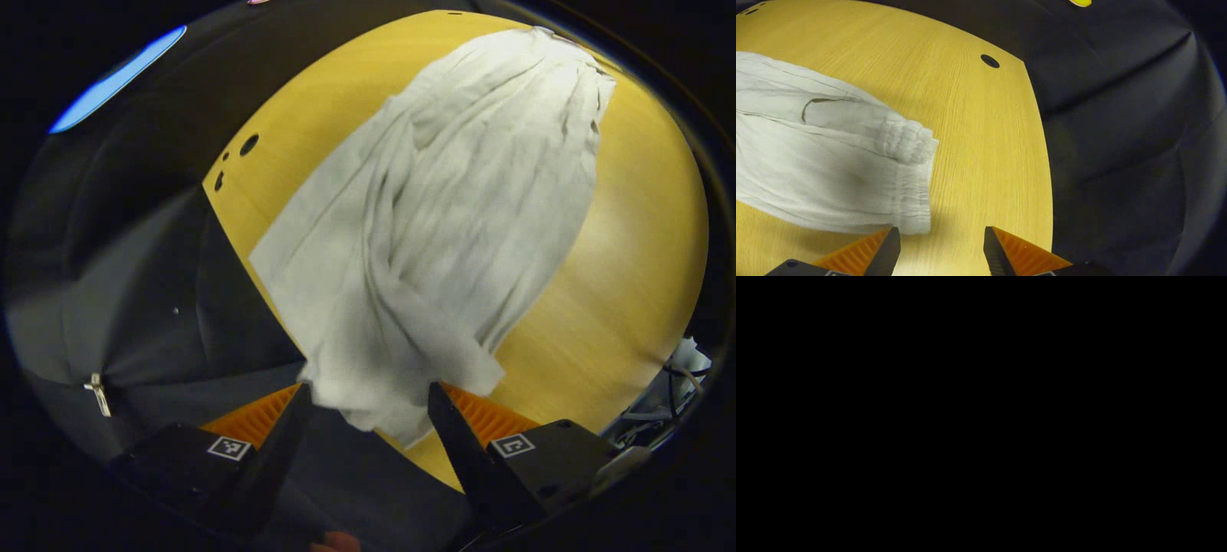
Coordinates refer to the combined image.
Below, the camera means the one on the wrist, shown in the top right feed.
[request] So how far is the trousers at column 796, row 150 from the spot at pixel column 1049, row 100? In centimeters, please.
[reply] As the crow flies, the trousers at column 796, row 150 to the spot at pixel column 1049, row 100 is 71.8cm.
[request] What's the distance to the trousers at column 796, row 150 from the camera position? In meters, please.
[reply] The range from the camera to the trousers at column 796, row 150 is 0.123m.
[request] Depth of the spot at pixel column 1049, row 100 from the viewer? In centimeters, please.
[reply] The estimated depth of the spot at pixel column 1049, row 100 from the camera is 67.3cm.
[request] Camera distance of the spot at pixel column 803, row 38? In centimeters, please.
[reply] The z-distance from the camera to the spot at pixel column 803, row 38 is 18.6cm.
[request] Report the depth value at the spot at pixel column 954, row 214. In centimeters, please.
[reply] Measured from the camera, the spot at pixel column 954, row 214 is 18.9cm away.
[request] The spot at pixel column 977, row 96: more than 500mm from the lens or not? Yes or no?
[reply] no
